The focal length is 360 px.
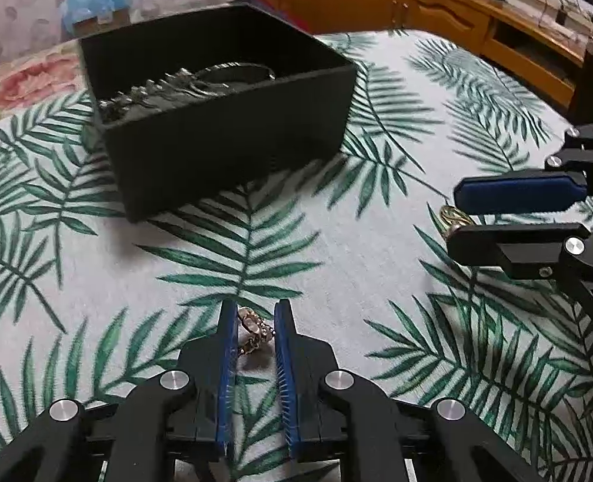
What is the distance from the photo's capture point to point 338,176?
0.197 metres

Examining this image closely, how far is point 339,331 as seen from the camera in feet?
0.461

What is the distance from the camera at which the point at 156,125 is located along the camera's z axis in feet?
0.418

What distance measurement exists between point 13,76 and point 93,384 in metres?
1.191

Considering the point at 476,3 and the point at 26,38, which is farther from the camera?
the point at 26,38

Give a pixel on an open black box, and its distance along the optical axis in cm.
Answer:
[219, 103], 13.7 cm

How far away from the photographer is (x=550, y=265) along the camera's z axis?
3.91 inches

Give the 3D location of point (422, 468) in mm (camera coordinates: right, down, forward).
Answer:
(29, 51, 66)

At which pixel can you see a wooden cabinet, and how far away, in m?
(434, 3), 1.088 m

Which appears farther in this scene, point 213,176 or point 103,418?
point 213,176

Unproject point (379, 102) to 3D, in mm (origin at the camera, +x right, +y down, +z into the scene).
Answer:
(65, -104, 255)

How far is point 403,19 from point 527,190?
4.747ft

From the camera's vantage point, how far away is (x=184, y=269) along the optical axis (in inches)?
5.89

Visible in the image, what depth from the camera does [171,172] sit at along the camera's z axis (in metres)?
0.150

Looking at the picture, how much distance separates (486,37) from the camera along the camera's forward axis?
1005mm

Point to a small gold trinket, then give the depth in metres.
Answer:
(252, 338), 0.132 metres

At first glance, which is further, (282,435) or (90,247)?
(90,247)

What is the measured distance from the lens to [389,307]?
150 millimetres

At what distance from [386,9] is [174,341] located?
62.13 inches

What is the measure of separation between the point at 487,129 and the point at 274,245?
212mm
